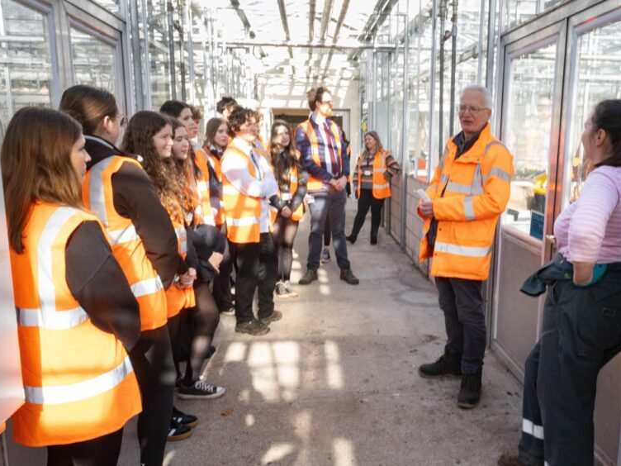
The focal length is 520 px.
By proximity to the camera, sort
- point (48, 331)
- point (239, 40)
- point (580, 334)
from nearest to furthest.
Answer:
point (48, 331) < point (580, 334) < point (239, 40)

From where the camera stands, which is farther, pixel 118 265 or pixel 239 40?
pixel 239 40

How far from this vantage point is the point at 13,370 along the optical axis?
1.29 metres

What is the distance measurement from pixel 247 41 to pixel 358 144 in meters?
5.85

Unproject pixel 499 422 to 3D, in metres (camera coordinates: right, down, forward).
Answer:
(1.00, 1.00, 2.74)

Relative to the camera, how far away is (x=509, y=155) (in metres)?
2.66

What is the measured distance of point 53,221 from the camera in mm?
1368

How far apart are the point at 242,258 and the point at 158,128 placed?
1700 mm

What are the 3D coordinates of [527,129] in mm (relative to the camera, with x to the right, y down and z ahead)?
(1349, -645, 3225)

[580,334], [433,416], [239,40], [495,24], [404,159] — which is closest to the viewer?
[580,334]

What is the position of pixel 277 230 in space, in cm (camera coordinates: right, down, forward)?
(-30, -3, 485)

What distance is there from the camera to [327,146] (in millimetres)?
5190

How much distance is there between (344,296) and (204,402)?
2.25 metres

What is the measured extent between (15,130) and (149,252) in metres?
0.72

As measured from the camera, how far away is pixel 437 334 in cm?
399

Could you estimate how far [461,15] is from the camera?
4529mm

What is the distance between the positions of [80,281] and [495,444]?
2.11 meters

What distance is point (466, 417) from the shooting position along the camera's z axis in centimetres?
279

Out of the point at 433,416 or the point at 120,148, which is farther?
the point at 433,416

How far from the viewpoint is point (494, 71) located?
136 inches

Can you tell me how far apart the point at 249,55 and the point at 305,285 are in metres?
8.41

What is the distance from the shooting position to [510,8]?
10.9 feet

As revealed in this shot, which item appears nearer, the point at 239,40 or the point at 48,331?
the point at 48,331
